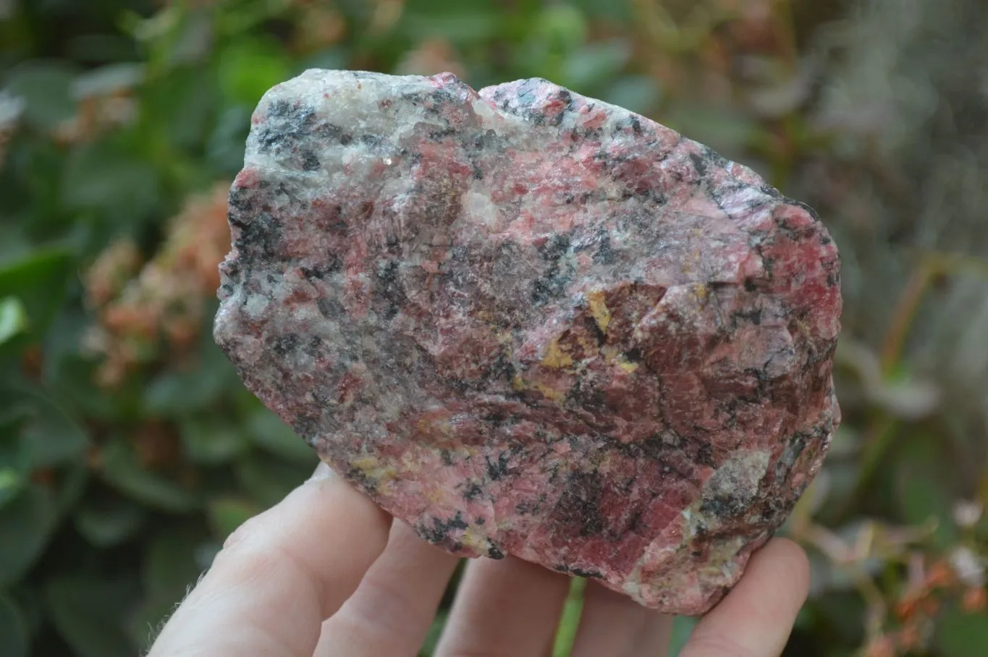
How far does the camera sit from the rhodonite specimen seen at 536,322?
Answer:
around 8.6in
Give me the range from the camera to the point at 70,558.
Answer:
around 12.3in
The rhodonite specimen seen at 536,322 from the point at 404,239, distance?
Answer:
around 1.0in
